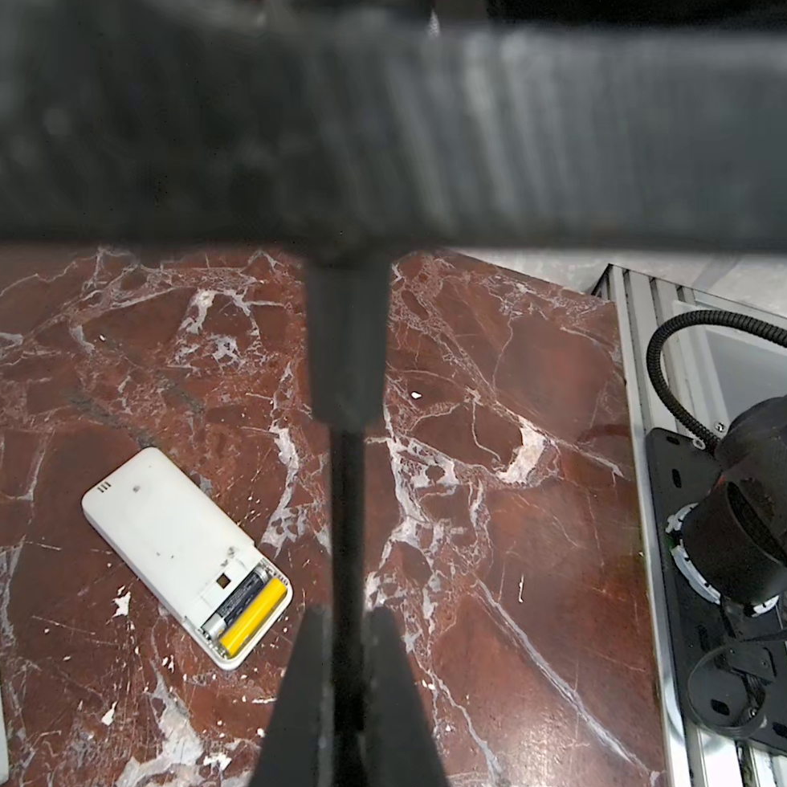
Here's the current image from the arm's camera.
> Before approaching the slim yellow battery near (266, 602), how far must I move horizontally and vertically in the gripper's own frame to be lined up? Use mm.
left 49 mm, down 179 mm
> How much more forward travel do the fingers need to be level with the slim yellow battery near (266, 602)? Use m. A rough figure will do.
0.15 m
